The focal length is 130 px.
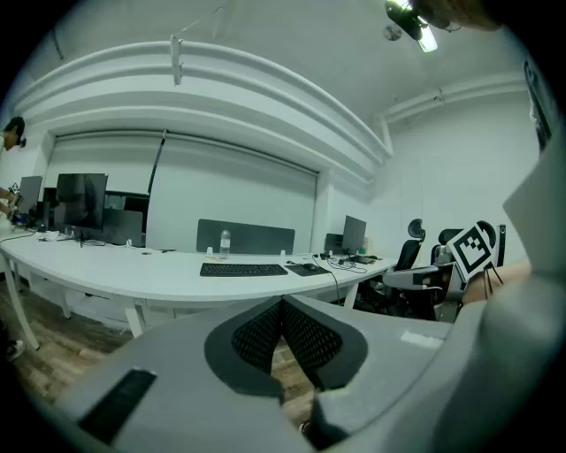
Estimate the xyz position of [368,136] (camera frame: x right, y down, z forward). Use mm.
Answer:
(879, -927, 1080)

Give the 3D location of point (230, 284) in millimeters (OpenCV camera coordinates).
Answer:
(-214, 236, 500)

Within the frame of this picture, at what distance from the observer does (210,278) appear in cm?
52.3

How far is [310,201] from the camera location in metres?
1.66

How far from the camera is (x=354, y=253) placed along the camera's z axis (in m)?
1.70

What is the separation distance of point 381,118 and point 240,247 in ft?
8.35

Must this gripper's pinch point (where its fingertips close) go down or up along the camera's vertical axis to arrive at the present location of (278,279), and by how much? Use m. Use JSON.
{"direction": "down", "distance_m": 0.206}

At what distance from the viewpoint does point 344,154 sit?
1.50 m

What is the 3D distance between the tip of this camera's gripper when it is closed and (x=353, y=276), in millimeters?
845

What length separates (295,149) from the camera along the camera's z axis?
130.0 centimetres

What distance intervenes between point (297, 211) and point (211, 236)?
99.4cm

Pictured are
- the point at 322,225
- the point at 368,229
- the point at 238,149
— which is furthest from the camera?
the point at 368,229

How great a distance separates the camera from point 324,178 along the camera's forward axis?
5.237ft

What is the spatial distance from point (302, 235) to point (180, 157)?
5.050ft

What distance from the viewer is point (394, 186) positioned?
1.66 m

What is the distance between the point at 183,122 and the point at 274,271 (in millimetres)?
1407

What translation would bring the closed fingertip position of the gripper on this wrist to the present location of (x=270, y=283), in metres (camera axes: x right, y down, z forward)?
(-0.064, 0.202, 0.459)

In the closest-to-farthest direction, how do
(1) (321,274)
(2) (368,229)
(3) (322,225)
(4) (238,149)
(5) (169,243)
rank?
(1) (321,274) → (5) (169,243) → (4) (238,149) → (3) (322,225) → (2) (368,229)

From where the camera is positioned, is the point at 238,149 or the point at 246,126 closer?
the point at 246,126

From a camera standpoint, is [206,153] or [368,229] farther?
[368,229]

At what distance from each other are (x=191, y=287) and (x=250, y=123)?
1434 mm

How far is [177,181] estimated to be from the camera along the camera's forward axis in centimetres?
98.8

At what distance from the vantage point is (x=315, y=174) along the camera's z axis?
1659 mm

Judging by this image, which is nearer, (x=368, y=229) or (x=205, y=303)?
(x=205, y=303)

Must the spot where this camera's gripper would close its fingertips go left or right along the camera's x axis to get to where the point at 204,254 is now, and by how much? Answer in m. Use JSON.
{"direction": "left", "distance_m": 0.577}

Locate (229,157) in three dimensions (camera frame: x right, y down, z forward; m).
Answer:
(-0.530, -0.686, 1.193)

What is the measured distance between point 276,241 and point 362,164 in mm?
1722
